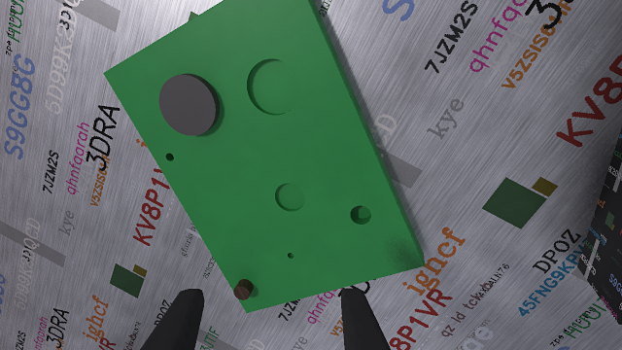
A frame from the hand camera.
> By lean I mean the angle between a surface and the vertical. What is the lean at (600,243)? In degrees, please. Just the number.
0
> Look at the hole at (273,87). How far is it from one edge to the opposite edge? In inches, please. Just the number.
1.3
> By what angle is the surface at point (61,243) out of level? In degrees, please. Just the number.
0
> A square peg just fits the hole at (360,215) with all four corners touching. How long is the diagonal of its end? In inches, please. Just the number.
0.5
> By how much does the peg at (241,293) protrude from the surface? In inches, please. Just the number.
0.3
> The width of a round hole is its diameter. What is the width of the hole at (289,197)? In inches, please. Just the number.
0.8
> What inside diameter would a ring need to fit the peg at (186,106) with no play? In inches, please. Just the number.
1.4
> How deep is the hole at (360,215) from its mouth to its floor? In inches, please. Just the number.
0.3
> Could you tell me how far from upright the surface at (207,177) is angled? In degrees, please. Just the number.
90
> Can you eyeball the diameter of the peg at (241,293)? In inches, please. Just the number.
0.5
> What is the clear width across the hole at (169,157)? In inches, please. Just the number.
0.2
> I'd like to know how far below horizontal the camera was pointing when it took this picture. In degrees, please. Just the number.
66
